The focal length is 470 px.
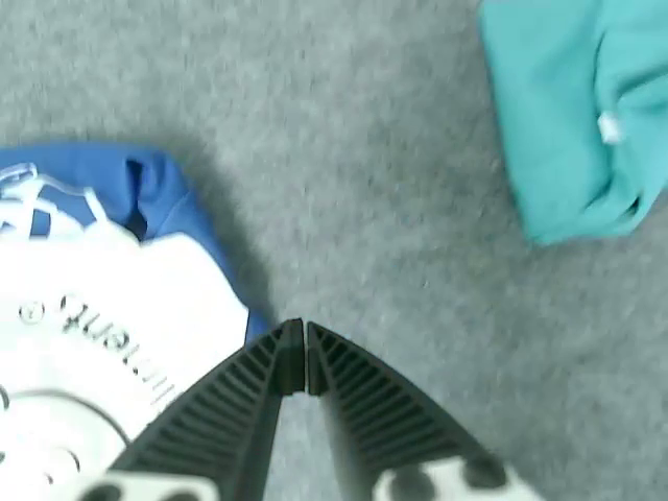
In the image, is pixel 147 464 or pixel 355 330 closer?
pixel 147 464

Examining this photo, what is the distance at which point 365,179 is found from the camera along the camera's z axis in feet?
0.930

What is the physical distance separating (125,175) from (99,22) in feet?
0.446

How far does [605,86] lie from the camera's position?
24.8cm

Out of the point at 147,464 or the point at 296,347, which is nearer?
the point at 147,464

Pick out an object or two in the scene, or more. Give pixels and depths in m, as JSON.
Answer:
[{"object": "teal shirt", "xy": [573, 115], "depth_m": 0.245}]

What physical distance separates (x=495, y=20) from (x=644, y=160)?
109 millimetres

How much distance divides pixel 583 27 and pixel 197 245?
24.0 centimetres

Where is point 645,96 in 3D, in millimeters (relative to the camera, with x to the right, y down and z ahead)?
(160, -79, 240)

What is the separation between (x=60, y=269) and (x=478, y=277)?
0.738ft

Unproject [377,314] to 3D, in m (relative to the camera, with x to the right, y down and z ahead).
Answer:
(0.027, 0.037, 0.277)

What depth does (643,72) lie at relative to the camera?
246 millimetres

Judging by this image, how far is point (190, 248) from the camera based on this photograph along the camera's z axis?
0.814 feet

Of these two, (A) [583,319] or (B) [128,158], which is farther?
(A) [583,319]

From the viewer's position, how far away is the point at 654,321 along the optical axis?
0.858 ft

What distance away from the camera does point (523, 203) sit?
25.7 cm

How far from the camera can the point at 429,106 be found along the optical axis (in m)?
0.283

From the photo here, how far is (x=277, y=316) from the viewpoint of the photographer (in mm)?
283
